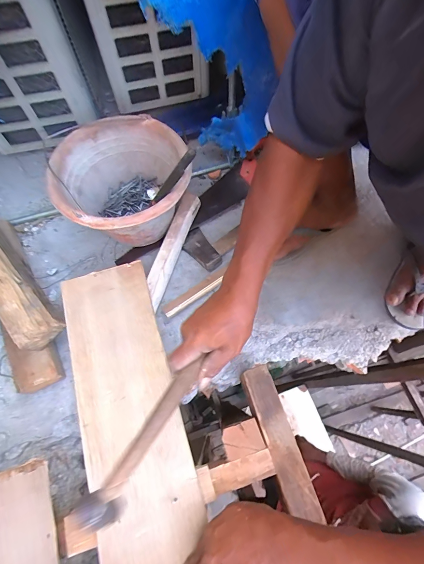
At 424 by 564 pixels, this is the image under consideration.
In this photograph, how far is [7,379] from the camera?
524mm

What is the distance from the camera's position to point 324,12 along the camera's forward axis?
0.769 feet

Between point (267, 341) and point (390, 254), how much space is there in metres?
0.334

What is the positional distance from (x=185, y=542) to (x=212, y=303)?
1.074ft

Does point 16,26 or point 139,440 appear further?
point 16,26

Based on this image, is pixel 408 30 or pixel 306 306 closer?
pixel 408 30

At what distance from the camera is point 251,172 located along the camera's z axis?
65.4 centimetres

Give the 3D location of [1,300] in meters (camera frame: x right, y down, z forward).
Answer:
(-0.350, 0.030, 0.478)

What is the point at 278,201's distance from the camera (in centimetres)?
36.4

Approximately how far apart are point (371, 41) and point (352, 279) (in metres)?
0.462

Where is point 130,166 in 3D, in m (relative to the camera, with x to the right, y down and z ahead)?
(-0.175, -0.249, 0.619)

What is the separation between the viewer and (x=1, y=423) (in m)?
0.496

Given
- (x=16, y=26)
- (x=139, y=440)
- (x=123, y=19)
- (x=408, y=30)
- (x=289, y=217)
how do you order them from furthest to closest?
(x=123, y=19) → (x=16, y=26) → (x=289, y=217) → (x=139, y=440) → (x=408, y=30)

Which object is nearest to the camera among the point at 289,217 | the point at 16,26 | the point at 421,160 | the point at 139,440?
the point at 421,160

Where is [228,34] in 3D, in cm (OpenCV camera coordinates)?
(2.5, -38.9, 45.1)

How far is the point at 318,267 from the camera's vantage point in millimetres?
610

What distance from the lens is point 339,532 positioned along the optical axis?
279 millimetres

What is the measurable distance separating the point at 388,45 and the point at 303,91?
0.328 feet

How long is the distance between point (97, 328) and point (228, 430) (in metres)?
0.279

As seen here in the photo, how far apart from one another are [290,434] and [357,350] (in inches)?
9.22

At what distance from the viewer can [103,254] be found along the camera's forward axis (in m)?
0.627

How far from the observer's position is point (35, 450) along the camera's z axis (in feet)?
1.640

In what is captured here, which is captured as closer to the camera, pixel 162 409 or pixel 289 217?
pixel 162 409
